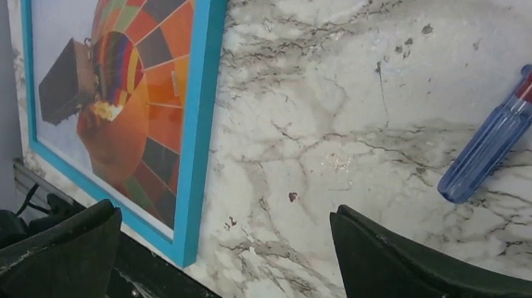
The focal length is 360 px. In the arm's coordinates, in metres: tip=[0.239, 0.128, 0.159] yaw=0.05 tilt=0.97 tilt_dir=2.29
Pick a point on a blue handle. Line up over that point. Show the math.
Blue handle: at (508, 122)
Going straight down, the gripper lands at: (371, 164)
Error right in the picture ≈ 0.079 m
Error up in the picture ≈ 0.032 m
Picture right, in the arm's axes = (cos(yaw), sin(yaw)) = (cos(0.05), sin(0.05)) = (0.999, 0.050)
Picture up, in the arm's axes = (-sin(yaw), cos(yaw)) = (-0.050, 0.999)
Move = error right × picture right + error up × picture up = 0.079 × (0.999, 0.050) + 0.032 × (-0.050, 0.999) = (0.077, 0.036) m
Target = tip + move = (0.239, 0.128) + (0.077, 0.036) = (0.316, 0.164) m
Distance to move = √(0.077² + 0.036²) = 0.085 m
Already lined up (within 0.02 m)? 0.085 ≥ 0.02, so no
